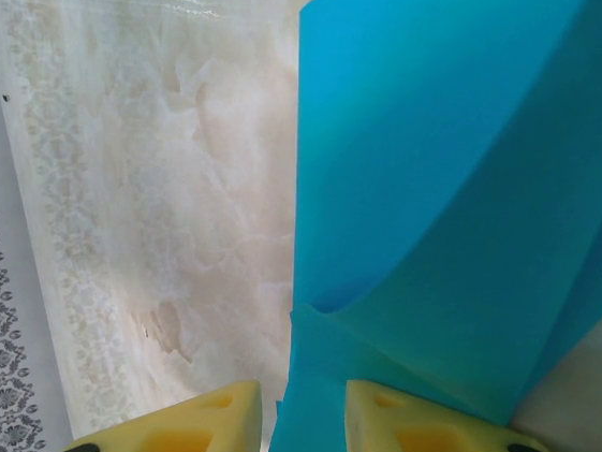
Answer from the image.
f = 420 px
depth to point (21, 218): 60 centimeters
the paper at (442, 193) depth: 7 centimeters
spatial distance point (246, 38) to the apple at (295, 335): Not in this picture
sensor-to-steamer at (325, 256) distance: Not in the image
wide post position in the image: No wide post in this image
